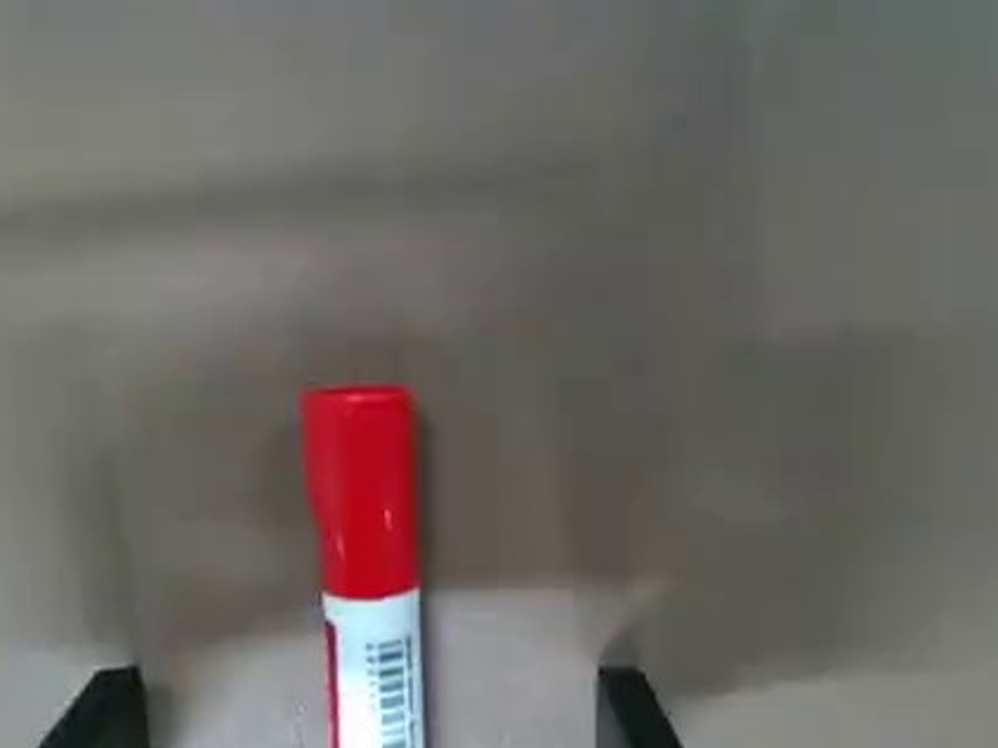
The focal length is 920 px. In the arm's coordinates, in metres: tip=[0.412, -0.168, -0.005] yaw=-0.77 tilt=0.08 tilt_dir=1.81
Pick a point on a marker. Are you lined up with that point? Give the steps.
Marker: pixel (362, 588)
Where the gripper would land: (375, 699)
Offset right in the picture ≈ 0.000 m
Offset up in the picture ≈ 0.025 m
Picture right, in the arm's axes = (cos(yaw), sin(yaw)) = (cos(-0.77), sin(-0.77)) = (0.718, -0.696)
Picture up, in the arm's axes = (-sin(yaw), cos(yaw)) = (0.696, 0.718)
Move = offset right × picture right + offset up × picture up = 0.000 × (0.718, -0.696) + 0.025 × (0.696, 0.718) = (0.017, 0.018) m
Goal = tip + move = (0.412, -0.168) + (0.017, 0.018) = (0.429, -0.150) m
Length of the move = √(0.017² + 0.018²) = 0.025 m
Lined up (within 0.02 m)? 0.025 ≥ 0.02, so no
